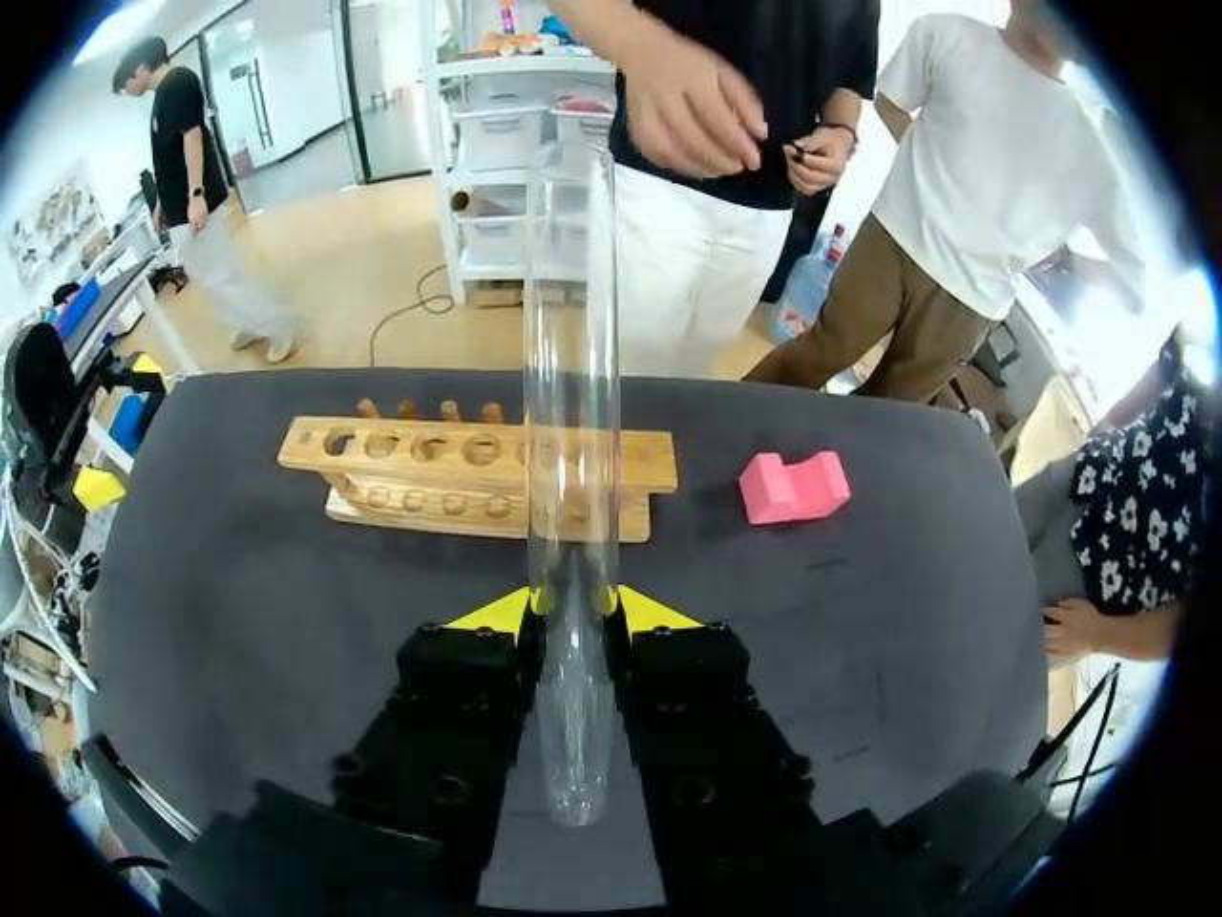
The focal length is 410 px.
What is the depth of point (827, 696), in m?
0.213
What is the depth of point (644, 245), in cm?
59.3
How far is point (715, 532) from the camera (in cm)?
28.6
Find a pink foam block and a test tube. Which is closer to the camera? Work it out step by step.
Pink foam block: at (783, 491), depth ≈ 26.6 cm
Test tube: at (569, 392), depth ≈ 9.2 cm
Depths: 9.2 < 26.6
Closer to the camera: test tube
